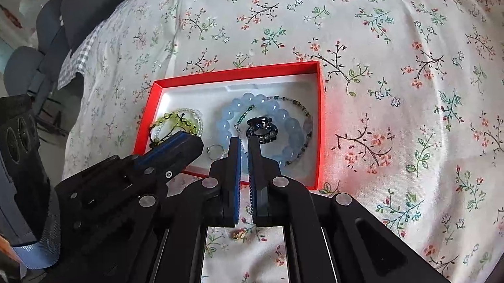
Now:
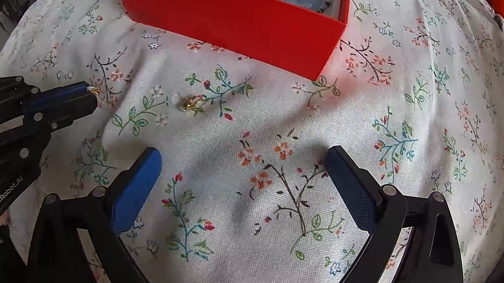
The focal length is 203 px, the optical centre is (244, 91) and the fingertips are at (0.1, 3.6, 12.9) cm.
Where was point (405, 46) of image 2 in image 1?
[406, 98]
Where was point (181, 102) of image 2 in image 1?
[232, 235]
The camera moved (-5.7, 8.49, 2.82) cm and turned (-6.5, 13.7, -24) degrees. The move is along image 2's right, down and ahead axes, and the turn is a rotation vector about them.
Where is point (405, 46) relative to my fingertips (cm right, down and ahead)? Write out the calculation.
In image 1: (406, 98)
Lens distortion: too large to triangulate
Depth ≈ 14.6 cm
Right of the camera ≈ 15.5 cm
Down from the camera ≈ -4.3 cm
From the fingertips = (right, down, depth) − fingertips = (15.5, -4.3, 14.6) − (0.1, 3.6, 12.9) = (15.4, -7.9, 1.7) cm
Is that point where the fingertips would close? no
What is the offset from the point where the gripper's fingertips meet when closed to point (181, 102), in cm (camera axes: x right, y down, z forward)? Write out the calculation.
In image 1: (232, 235)
Lens distortion: too large to triangulate
Depth ≈ 12.6 cm
Right of the camera = (x − centre x) × depth / focal length = (181 − 244) × 12.6 / 203 = -3.9 cm
Down from the camera = (y − centre y) × depth / focal length = (102 − 91) × 12.6 / 203 = 0.7 cm
From the fingertips = (right, down, depth) − fingertips = (-3.9, 0.7, 12.6) − (0.1, 3.6, 12.9) = (-4.0, -2.9, -0.3) cm
Is that point where the fingertips would close? no
